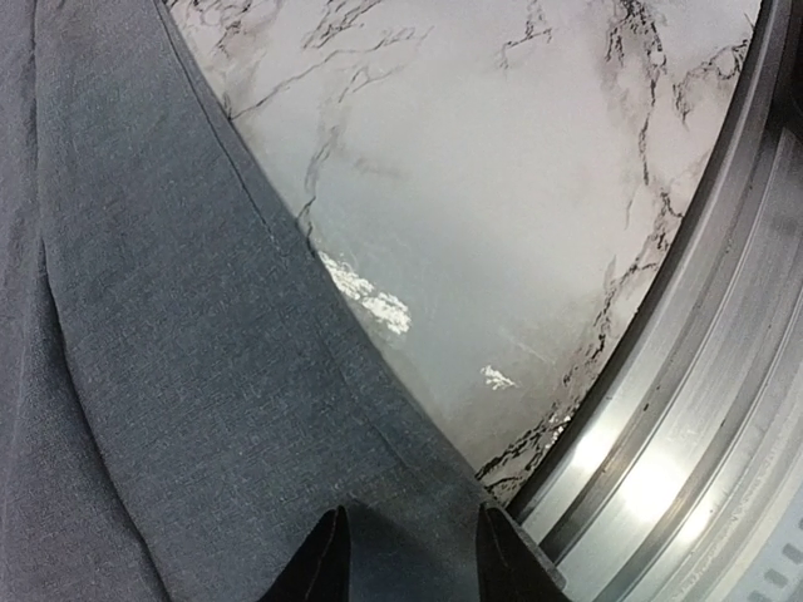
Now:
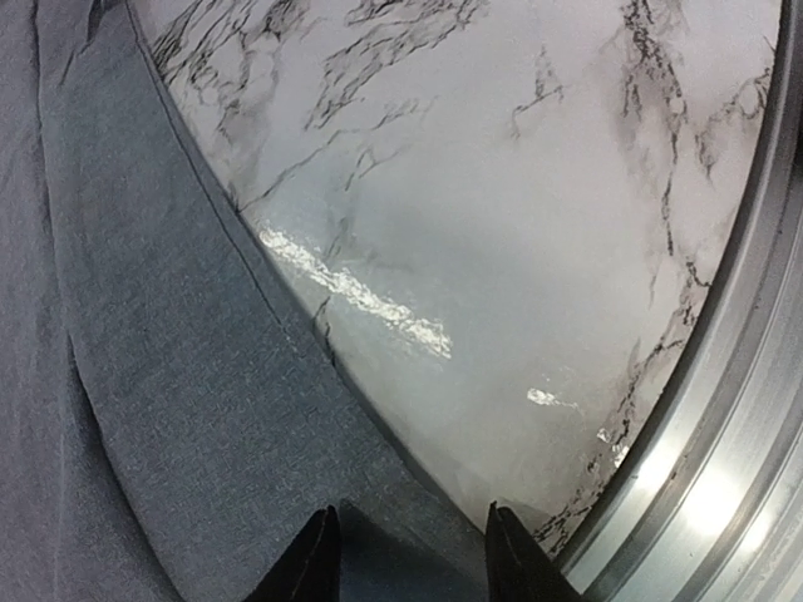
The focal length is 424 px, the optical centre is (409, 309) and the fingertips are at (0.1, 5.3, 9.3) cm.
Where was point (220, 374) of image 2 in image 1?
[195, 276]
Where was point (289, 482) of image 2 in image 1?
[257, 388]
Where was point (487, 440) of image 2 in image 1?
[464, 345]
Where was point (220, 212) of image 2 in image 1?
[212, 120]
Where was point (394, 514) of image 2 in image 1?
[369, 417]
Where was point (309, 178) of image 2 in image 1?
[303, 91]
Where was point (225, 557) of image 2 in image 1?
[183, 476]
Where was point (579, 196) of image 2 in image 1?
[561, 123]
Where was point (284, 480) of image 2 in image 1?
[252, 387]
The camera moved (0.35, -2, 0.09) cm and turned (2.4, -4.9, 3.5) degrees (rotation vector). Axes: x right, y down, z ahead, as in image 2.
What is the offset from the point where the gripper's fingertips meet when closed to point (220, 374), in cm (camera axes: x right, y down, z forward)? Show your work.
Match in image 1: (195, 276)
Lens distortion: too large to triangulate
Depth ≈ 11.0 cm
Right of the camera ≈ -5.3 cm
Down from the camera ≈ 1.8 cm
Offset = (right, down, depth) - fingertips = (-5.3, 1.8, 11.0) - (0.1, 5.3, 9.3) = (-5.4, -3.5, 1.7) cm
Between the fingers? no
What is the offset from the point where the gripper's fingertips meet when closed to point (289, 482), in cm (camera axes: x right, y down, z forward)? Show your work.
Match in image 1: (257, 388)
Lens distortion: too large to triangulate
Depth ≈ 10.4 cm
Right of the camera ≈ -3.2 cm
Down from the camera ≈ 4.6 cm
Offset = (right, down, depth) - fingertips = (-3.2, 4.6, 10.4) - (0.1, 5.3, 9.3) = (-3.3, -0.7, 1.1) cm
Between the fingers? maybe
